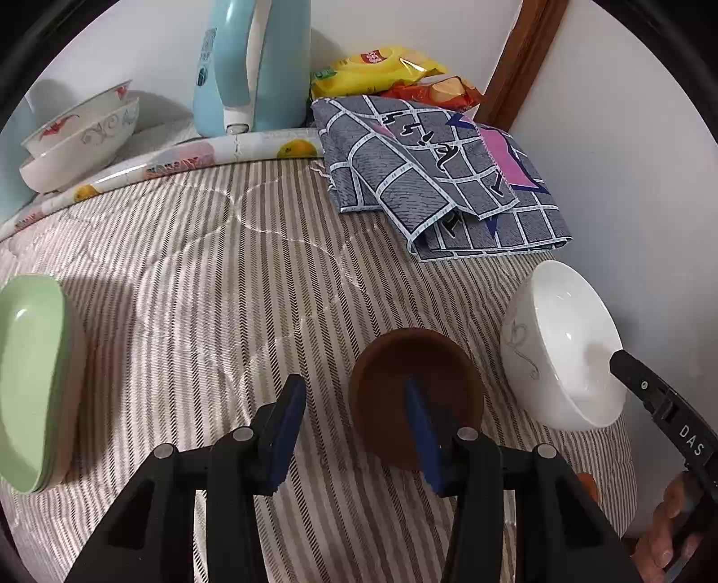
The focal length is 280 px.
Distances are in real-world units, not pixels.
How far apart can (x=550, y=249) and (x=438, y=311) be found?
20.2cm

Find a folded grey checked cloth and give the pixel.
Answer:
(440, 180)

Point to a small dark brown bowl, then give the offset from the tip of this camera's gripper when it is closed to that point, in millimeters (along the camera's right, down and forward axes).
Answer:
[385, 396], offset (15, 5, -4)

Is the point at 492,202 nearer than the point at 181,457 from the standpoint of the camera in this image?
No

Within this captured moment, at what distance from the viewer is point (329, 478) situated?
0.402 feet

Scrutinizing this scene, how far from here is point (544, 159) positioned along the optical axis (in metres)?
0.344

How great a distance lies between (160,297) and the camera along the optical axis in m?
0.150

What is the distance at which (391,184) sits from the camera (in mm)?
172

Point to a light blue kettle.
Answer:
(251,67)

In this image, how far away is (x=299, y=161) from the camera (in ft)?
0.818

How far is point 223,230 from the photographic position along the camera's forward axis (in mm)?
188

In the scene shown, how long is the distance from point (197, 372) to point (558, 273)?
250mm

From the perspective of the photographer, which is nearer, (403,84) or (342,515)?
(342,515)

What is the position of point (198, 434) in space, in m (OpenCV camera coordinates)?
(-0.082, 0.065, 0.118)

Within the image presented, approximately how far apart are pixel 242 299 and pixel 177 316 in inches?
1.74

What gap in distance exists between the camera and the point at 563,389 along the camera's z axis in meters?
0.107

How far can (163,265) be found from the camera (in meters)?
0.162

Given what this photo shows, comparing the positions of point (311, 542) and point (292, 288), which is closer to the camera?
point (311, 542)

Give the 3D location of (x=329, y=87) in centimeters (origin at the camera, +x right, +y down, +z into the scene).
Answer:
(-3.1, -27.4, 25.2)

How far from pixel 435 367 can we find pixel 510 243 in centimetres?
19.0
